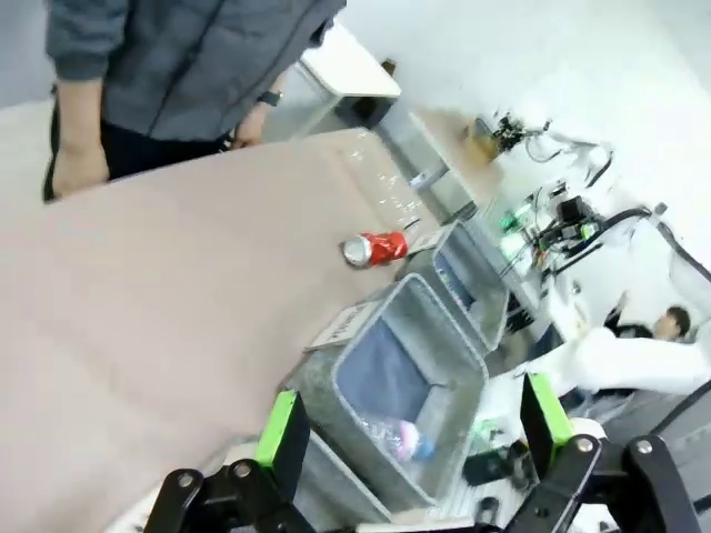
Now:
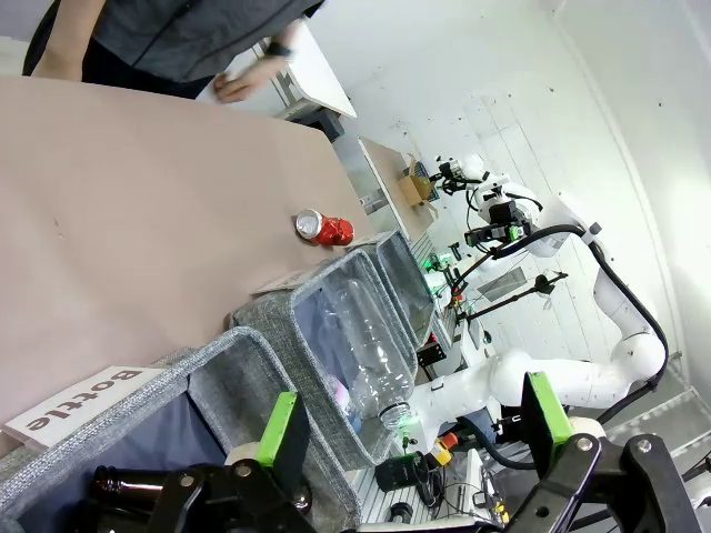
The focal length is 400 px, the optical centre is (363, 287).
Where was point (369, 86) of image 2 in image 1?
[412, 48]
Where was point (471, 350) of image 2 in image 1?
[560, 308]
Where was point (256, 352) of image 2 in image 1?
hidden
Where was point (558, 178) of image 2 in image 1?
[622, 112]
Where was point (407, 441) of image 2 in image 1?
[494, 432]
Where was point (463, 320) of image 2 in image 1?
[549, 276]
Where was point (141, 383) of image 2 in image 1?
hidden
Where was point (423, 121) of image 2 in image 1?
[475, 74]
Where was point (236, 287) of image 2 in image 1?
[285, 348]
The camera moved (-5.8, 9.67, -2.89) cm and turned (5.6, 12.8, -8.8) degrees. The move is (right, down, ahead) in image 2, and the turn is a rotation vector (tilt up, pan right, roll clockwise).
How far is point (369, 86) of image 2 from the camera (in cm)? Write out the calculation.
Match in image 1: (412, 48)
Lens distortion: too large to triangulate
Estimated depth ≈ 372.7 cm
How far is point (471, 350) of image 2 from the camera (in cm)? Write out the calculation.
Match in image 1: (560, 308)
Lens distortion: too large to triangulate
Estimated depth ≈ 240.5 cm
